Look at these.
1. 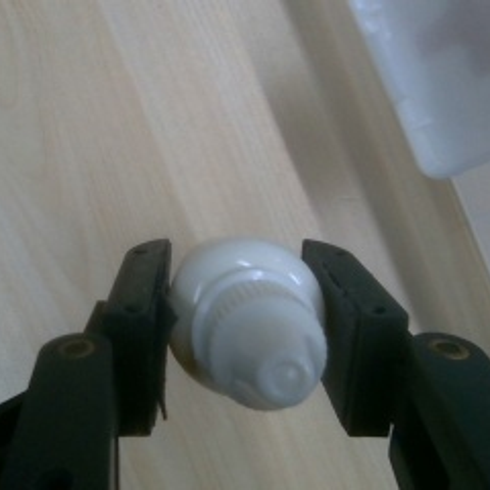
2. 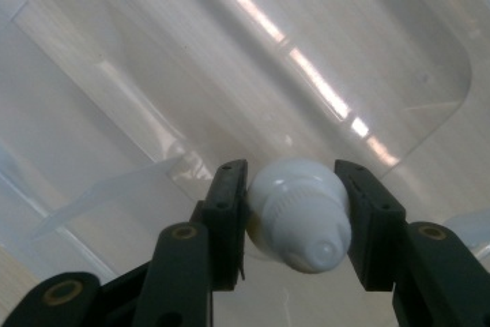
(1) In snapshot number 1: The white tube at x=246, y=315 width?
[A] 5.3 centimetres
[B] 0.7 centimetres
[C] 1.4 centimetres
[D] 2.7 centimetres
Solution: [D] 2.7 centimetres
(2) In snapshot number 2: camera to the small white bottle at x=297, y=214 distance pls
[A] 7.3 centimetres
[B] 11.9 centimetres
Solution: [A] 7.3 centimetres
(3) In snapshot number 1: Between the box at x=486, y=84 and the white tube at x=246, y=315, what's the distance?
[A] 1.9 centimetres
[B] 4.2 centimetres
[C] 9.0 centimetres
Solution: [C] 9.0 centimetres
